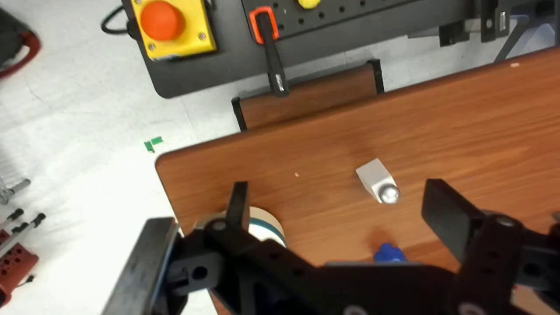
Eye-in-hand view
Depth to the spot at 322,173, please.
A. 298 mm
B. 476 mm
B
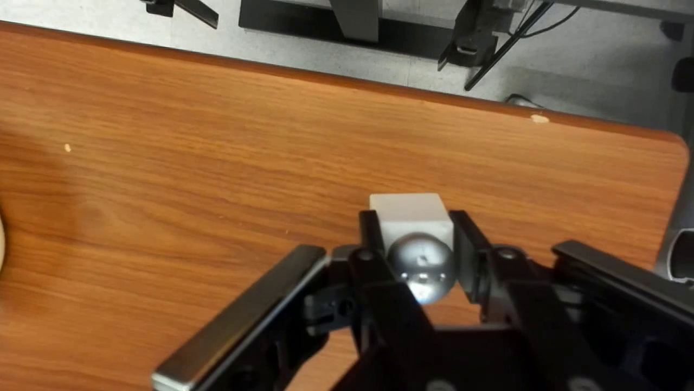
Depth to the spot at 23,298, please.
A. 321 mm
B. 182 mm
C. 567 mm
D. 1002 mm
A
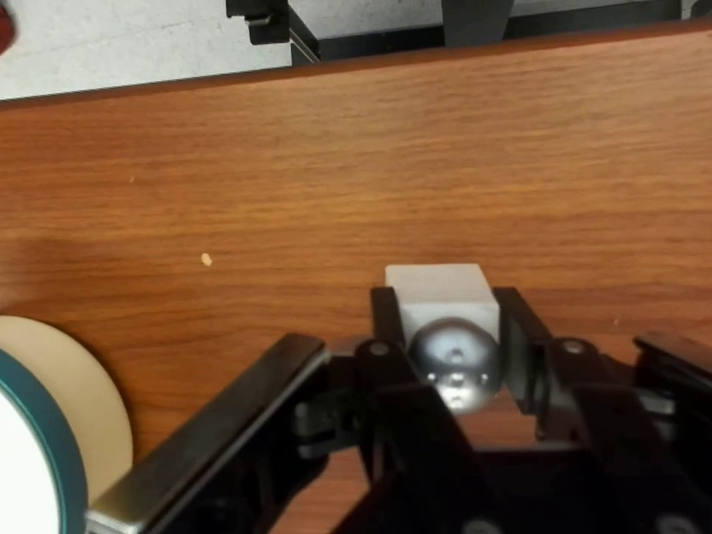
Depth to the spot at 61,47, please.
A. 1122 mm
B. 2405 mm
A
